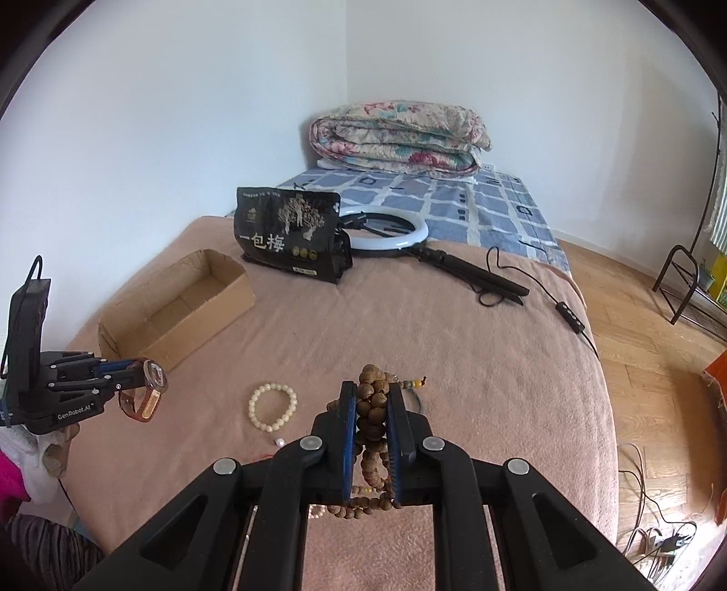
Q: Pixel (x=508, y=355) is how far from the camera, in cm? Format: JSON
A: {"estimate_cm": 34.8}
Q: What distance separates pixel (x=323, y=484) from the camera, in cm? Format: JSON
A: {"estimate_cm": 6.4}
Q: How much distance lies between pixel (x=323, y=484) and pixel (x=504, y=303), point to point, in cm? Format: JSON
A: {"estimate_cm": 44.5}
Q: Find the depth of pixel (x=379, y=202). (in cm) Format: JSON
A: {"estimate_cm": 78.9}
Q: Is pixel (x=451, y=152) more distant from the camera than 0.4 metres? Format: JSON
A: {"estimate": true}
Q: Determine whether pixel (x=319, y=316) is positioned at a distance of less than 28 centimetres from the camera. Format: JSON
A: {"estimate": false}
